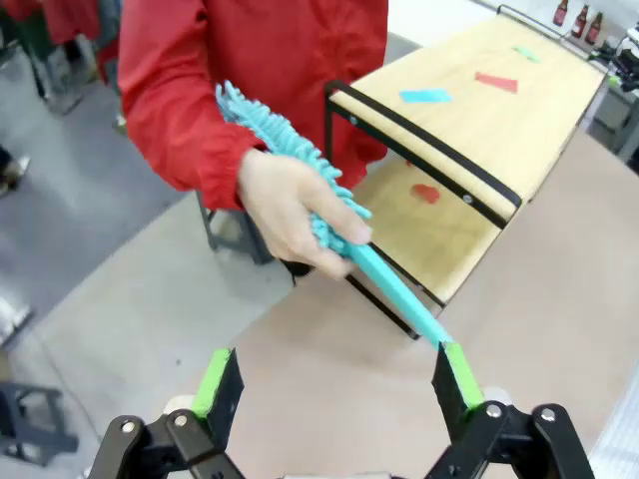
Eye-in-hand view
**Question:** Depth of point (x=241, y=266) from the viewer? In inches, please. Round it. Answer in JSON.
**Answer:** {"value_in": 64}

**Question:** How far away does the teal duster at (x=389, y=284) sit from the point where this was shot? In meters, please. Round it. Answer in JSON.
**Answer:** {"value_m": 0.29}

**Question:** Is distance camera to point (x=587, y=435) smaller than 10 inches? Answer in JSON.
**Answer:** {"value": false}

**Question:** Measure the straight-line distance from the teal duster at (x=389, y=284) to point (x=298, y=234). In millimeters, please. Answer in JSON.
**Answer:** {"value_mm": 84}

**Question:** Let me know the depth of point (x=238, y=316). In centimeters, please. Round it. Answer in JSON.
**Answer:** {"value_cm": 150}

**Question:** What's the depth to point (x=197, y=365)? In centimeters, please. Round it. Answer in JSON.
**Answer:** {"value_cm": 138}

